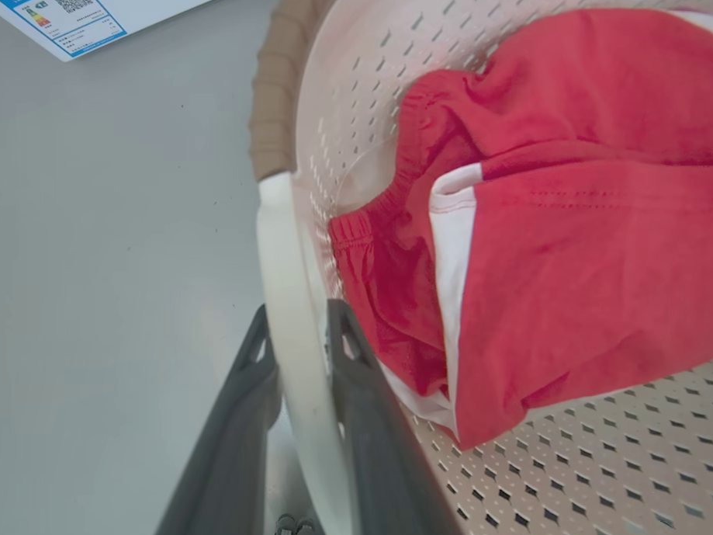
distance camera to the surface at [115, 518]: 16.3 inches
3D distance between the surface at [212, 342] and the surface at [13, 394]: 10.2 inches
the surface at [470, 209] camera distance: 6.2 inches
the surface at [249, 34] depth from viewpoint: 17.6 inches
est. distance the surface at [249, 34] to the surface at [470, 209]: 16.7 inches
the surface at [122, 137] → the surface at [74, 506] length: 18.1 inches
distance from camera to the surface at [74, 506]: 16.1 inches
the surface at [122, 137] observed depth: 17.1 inches
